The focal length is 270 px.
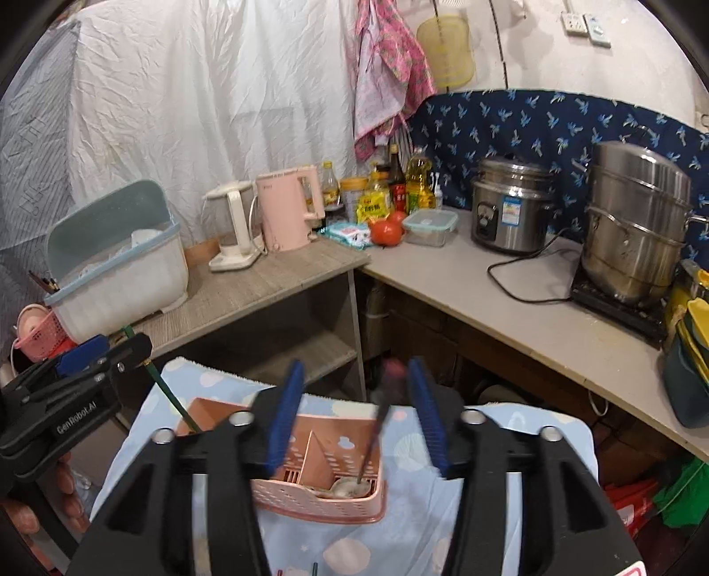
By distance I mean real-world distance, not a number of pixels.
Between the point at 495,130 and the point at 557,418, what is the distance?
0.942 m

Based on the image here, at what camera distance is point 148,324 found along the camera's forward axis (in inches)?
20.03

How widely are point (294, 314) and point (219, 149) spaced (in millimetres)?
673

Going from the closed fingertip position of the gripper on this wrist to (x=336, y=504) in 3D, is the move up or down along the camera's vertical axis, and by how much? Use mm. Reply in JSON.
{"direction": "down", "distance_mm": 143}

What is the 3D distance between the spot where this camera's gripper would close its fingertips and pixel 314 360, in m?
0.779

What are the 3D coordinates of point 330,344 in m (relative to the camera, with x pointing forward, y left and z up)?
(0.939, 0.089, -0.158)

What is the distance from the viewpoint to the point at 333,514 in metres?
0.217

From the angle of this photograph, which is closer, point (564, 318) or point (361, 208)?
point (564, 318)

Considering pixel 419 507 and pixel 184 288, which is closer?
pixel 419 507

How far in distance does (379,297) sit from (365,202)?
12.47 inches

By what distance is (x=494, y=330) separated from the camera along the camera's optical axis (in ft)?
1.477

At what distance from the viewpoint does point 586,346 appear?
0.369 metres

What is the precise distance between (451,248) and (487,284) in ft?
0.700

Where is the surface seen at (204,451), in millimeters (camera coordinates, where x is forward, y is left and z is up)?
(64, 46, -46)

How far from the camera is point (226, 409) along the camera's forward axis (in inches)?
9.17

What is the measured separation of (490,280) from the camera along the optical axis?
591 mm

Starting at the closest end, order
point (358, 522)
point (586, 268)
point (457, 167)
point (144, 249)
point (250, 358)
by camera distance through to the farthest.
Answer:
1. point (358, 522)
2. point (144, 249)
3. point (586, 268)
4. point (250, 358)
5. point (457, 167)

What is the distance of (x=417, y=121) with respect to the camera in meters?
1.016

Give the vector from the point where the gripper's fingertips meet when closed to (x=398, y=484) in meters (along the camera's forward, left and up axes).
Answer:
(0.136, -0.048, -0.181)

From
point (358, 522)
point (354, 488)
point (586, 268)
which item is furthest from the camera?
point (586, 268)

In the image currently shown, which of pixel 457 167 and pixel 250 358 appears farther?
pixel 457 167

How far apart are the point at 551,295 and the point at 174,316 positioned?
0.862m

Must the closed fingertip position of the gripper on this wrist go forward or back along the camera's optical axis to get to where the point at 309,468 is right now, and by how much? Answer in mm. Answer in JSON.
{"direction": "forward", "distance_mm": 77}

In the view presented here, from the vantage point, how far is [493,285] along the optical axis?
57.1cm

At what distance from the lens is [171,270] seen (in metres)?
0.509

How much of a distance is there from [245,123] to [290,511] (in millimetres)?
977

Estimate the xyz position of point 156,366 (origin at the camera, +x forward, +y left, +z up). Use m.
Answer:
(0.458, 0.426, -0.145)
